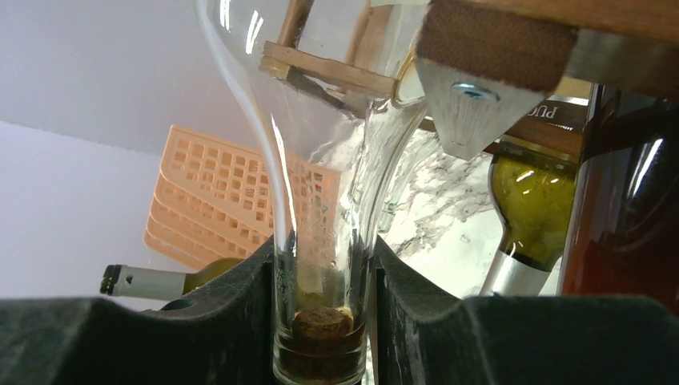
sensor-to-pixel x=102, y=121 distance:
68.7 centimetres
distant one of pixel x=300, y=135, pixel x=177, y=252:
pixel x=177, y=252
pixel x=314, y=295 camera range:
10.1 centimetres
